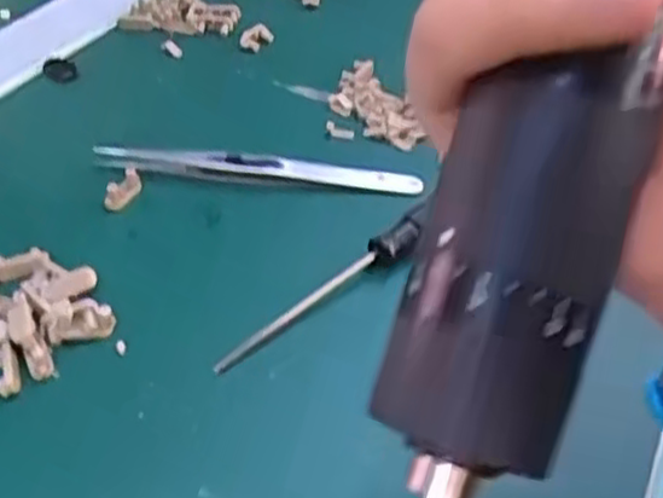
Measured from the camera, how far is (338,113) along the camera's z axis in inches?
15.07

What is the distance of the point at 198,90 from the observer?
393mm

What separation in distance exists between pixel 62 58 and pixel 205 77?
6.9cm

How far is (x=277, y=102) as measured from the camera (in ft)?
1.27

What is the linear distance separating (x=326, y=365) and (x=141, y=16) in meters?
0.24

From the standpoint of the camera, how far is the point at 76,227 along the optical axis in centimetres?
31.5

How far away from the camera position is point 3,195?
1.092 feet

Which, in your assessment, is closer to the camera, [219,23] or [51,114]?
[51,114]

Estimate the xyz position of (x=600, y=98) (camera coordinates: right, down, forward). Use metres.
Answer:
(0.045, -0.025, 0.142)

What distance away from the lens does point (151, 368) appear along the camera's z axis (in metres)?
0.27

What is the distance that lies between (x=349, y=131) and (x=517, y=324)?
23.7 cm

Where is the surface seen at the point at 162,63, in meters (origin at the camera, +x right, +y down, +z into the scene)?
(-0.081, -0.088, 0.404)

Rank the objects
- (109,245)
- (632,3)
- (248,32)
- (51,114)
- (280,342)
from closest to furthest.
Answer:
(632,3) < (280,342) < (109,245) < (51,114) < (248,32)

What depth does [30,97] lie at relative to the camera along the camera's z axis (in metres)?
0.38

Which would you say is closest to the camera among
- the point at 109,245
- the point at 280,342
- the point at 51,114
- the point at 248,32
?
the point at 280,342

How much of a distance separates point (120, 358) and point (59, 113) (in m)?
0.15

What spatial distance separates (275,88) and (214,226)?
0.10 metres

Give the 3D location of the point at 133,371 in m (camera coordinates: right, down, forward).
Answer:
(-0.063, 0.039, 0.268)

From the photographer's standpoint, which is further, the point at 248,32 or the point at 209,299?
the point at 248,32

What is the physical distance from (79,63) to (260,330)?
18.9 cm

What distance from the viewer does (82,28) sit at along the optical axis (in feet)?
1.39

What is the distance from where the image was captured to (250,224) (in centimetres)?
32.3

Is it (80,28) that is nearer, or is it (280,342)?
(280,342)
